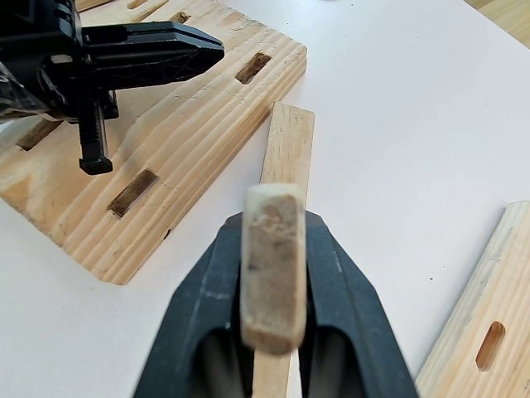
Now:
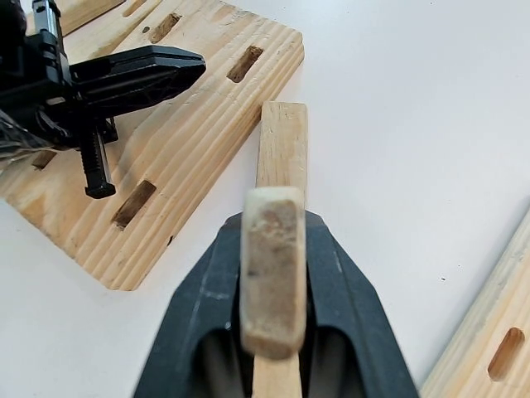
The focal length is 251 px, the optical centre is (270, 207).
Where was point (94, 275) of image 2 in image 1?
[85, 265]
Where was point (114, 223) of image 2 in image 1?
[110, 211]
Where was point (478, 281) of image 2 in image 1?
[461, 281]
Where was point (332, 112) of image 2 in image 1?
[331, 121]
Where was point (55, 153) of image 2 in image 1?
[47, 134]
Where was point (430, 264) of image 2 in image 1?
[420, 265]
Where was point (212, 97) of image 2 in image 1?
[220, 95]
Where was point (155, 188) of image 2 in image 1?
[157, 178]
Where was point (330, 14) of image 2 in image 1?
[328, 35]
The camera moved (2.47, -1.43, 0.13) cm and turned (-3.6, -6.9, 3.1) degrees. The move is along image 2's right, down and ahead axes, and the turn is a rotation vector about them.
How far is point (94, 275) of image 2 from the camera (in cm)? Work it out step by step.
Match in image 1: (85, 265)
Lens distortion: small
With the camera's turn undone = (85, 265) rotated by (3.6, 6.9, -3.1) degrees = (133, 253)
Shift in x = 133 - 94 = 39 px
Pixels from centre = 133 - 270 = -137 px
Depth = (focal length * move right - pixels from centre * move ahead) / shift = (251 * 2.47 - (-137) * 0.13) / 39 = (619.97 - (-17.81)) / 39 = 637.78 / 39 = 16.4 cm
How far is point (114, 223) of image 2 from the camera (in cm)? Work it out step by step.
Match in image 1: (110, 211)
Lens distortion: small
With the camera's turn undone = (110, 211) rotated by (3.6, 6.9, -3.1) degrees = (150, 203)
Shift in x = 150 - 114 = 36 px
Pixels from centre = 150 - 270 = -120 px
Depth = (focal length * move right - pixels from centre * move ahead) / shift = (251 * 2.47 - (-120) * 0.13) / 36 = (619.97 - (-15.6)) / 36 = 635.57 / 36 = 17.7 cm
